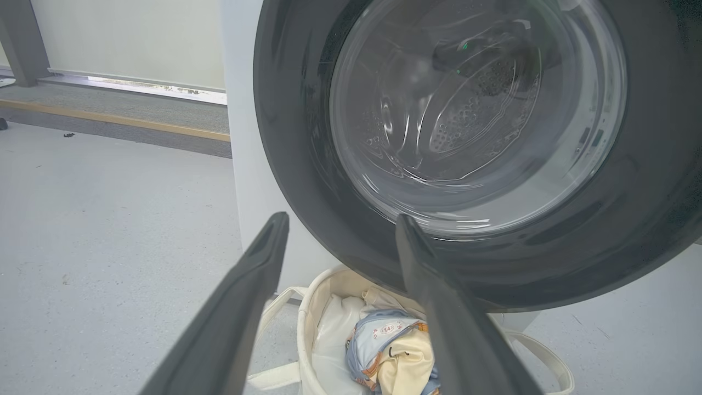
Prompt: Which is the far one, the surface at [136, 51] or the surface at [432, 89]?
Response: The surface at [136, 51].

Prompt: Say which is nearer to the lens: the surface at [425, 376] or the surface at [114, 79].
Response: The surface at [425, 376].

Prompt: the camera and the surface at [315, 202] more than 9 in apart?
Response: Yes.

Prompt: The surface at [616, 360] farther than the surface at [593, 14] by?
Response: ~12.3 in.

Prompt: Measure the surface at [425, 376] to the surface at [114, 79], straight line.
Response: ~70.9 in.

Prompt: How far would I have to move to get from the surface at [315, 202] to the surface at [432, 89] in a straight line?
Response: ~9.0 in.

